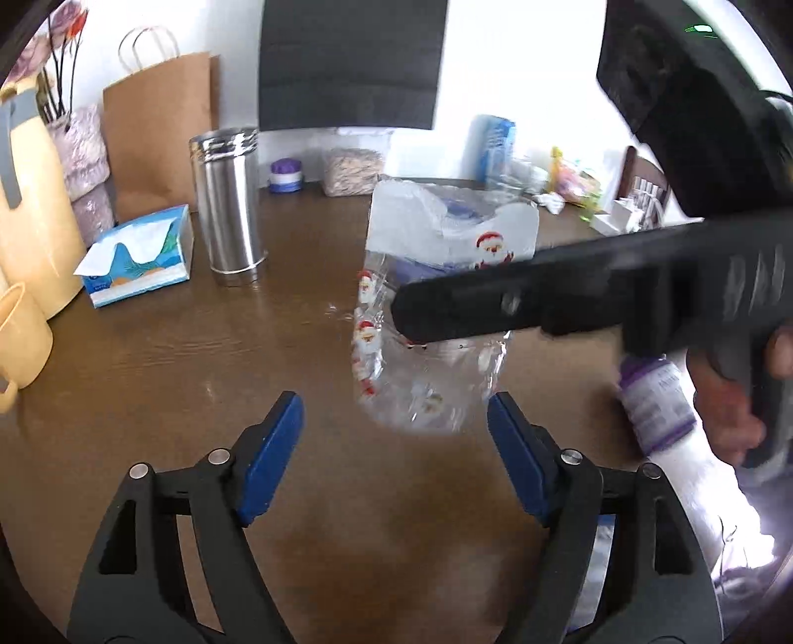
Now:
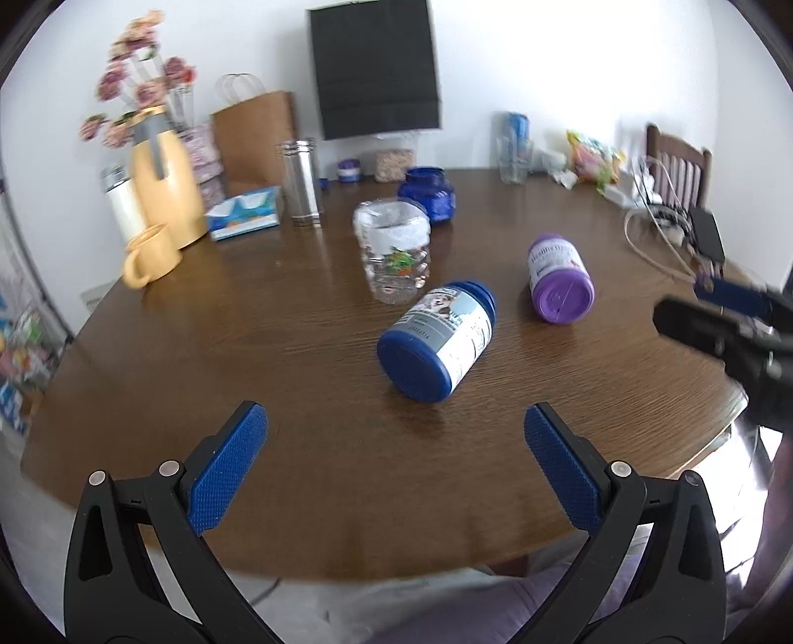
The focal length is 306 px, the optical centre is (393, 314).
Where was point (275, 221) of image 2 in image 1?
[183, 274]
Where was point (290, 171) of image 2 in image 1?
[212, 188]
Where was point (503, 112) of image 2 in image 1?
[489, 116]
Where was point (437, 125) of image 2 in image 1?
[430, 124]
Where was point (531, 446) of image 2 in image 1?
on the gripper
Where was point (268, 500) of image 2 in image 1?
out of view
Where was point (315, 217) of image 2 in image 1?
[252, 271]
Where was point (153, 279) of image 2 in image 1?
[23, 387]
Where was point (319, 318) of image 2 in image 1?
[356, 553]
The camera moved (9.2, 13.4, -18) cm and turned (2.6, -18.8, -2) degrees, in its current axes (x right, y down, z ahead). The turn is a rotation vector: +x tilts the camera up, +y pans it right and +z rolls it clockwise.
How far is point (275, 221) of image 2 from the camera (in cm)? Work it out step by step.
In image 1: (183, 274)
Lens distortion: too large to triangulate
Depth ≈ 50.3 cm
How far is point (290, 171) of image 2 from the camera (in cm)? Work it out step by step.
In image 1: (212, 188)
Lens distortion: too large to triangulate
Depth ≈ 43.4 cm
